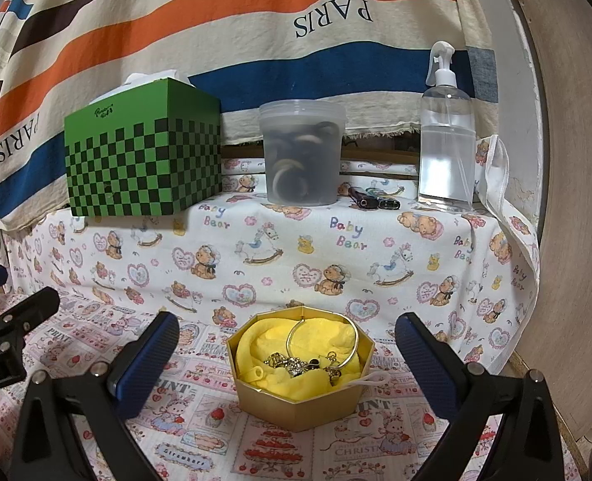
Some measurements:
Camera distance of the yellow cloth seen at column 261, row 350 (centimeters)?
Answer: about 22 cm
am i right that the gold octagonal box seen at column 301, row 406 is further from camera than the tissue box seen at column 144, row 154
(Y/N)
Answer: N
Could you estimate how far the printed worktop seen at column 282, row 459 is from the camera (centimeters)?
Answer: about 13 cm
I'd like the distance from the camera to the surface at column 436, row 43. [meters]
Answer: about 0.20 m
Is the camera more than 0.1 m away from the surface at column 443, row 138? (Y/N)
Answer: Y
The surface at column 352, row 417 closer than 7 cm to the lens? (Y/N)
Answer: N
